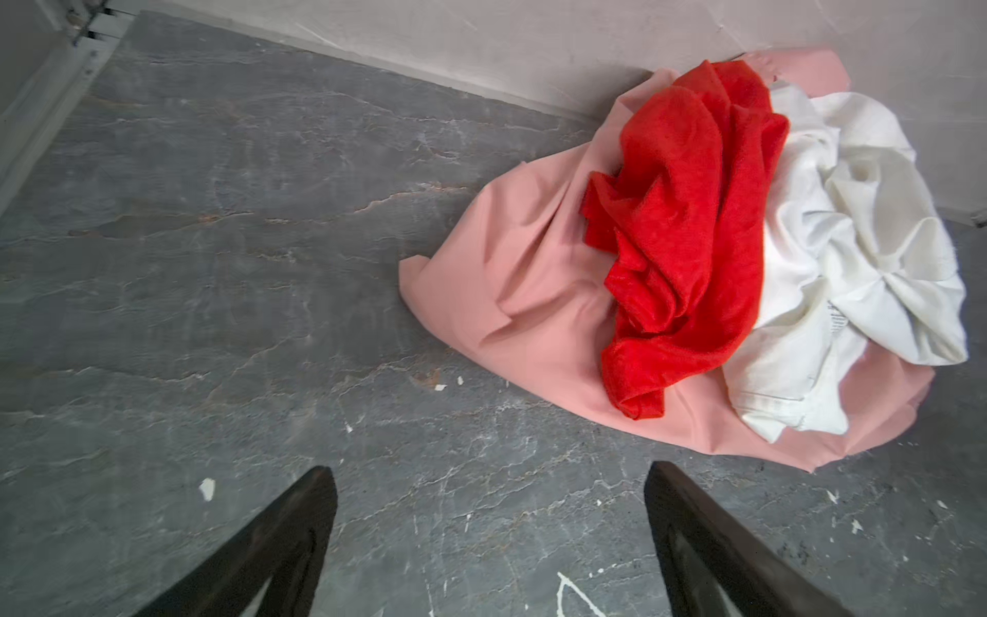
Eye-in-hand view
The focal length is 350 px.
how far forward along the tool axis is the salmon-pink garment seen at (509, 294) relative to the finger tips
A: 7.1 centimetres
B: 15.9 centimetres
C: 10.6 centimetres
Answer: B: 15.9 centimetres
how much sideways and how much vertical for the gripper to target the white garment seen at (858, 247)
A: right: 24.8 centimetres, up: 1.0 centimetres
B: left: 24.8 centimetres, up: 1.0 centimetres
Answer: A: right: 24.8 centimetres, up: 1.0 centimetres
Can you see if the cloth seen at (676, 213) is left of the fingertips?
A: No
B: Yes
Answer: A: No
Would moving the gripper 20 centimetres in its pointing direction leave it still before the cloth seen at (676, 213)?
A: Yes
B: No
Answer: B: No
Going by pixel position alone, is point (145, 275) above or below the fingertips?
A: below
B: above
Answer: B: above
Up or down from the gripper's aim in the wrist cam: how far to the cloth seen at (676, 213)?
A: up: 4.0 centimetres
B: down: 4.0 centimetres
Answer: A: up: 4.0 centimetres
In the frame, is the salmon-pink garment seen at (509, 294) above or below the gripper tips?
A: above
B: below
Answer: A: above
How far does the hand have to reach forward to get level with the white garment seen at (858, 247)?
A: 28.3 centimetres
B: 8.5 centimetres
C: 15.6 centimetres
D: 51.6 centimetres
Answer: C: 15.6 centimetres
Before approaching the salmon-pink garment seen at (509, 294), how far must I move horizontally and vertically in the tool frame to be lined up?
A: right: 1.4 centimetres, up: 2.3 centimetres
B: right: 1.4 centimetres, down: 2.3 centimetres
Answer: B: right: 1.4 centimetres, down: 2.3 centimetres
